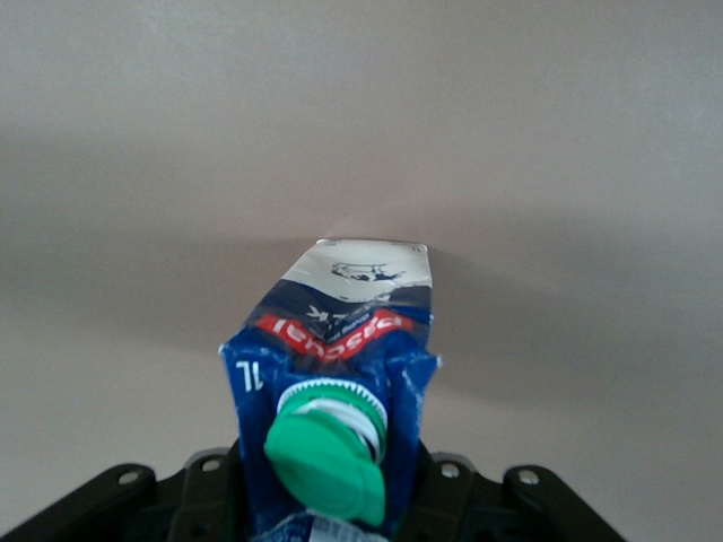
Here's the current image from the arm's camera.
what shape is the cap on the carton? round
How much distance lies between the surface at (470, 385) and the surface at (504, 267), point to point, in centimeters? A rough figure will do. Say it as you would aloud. Nine centimetres
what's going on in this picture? a black gripper is holding a crumpled blue and white carton with a green cap in front of a plain greyish surface.
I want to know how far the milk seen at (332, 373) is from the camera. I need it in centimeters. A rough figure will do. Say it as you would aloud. Thirteen centimetres
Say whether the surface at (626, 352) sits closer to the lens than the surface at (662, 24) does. No
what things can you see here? a crumpled carton, black gripper jaws, a plain surface
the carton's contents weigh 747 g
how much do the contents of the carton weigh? the contents of the carton weigh 747 g.
